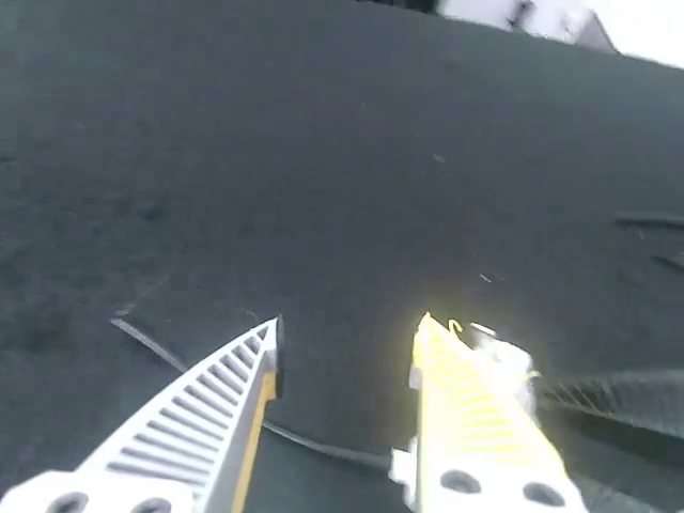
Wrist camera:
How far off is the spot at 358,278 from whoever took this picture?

Depth: 24.7 cm.

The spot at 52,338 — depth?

The camera is 20.5 cm from the spot at 52,338.

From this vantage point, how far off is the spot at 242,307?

22.7 cm from the camera.

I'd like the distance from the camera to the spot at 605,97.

Maybe 37.7 cm.

